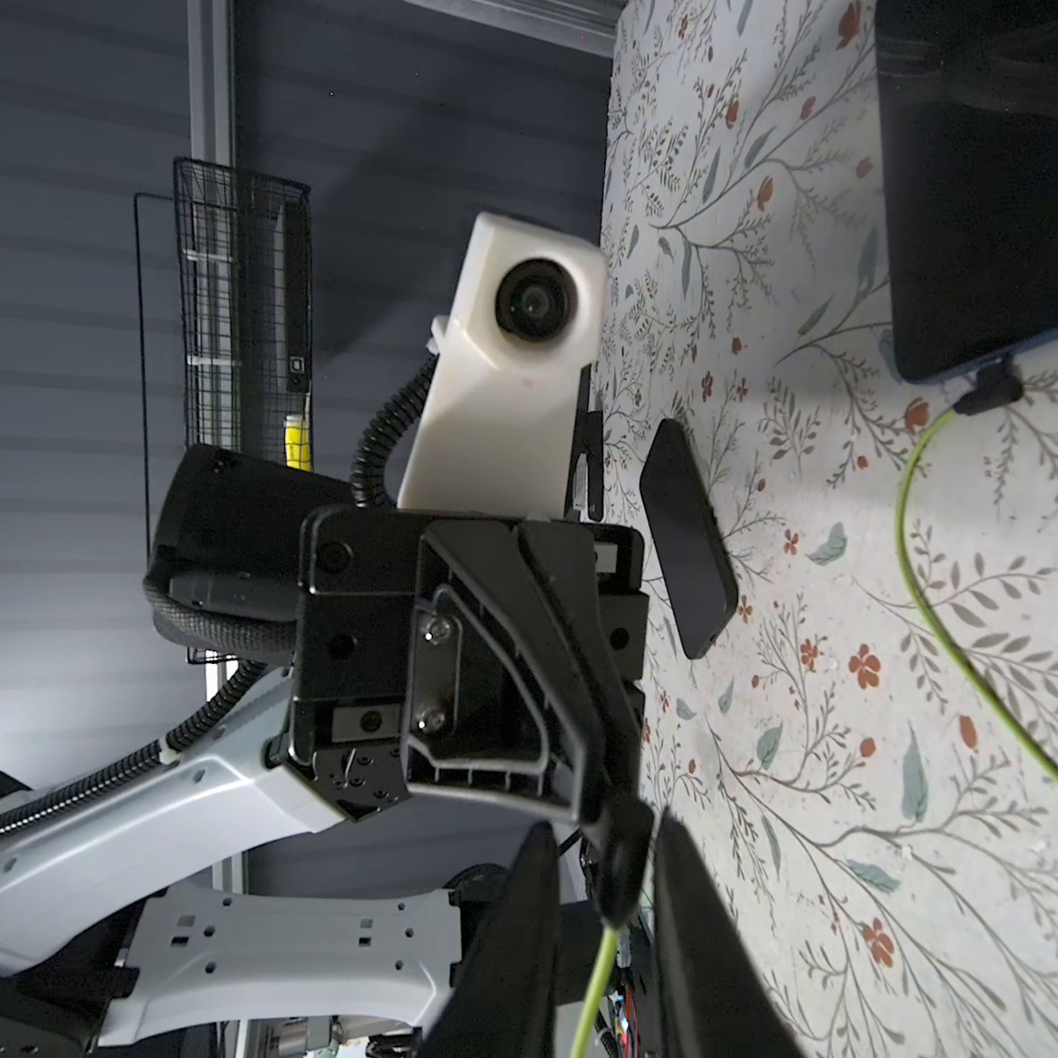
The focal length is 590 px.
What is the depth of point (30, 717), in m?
0.58
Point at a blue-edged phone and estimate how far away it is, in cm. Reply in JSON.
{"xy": [994, 71], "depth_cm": 17.9}
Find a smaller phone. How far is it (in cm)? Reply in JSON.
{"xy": [688, 541], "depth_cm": 37.9}
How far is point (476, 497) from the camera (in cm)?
17.5
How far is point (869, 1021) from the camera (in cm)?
22.8
